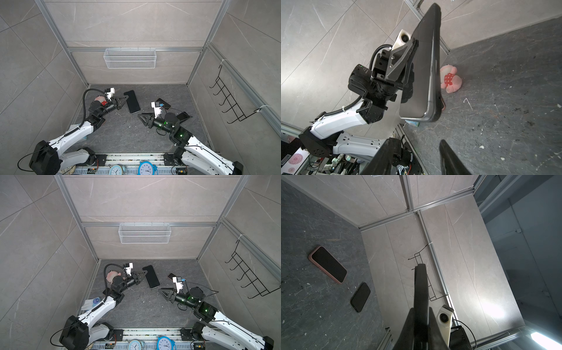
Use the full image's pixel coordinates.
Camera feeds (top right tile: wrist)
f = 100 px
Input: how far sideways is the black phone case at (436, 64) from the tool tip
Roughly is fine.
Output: That's 2 centimetres right.
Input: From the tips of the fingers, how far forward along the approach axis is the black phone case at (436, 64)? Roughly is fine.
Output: Approximately 4 centimetres.
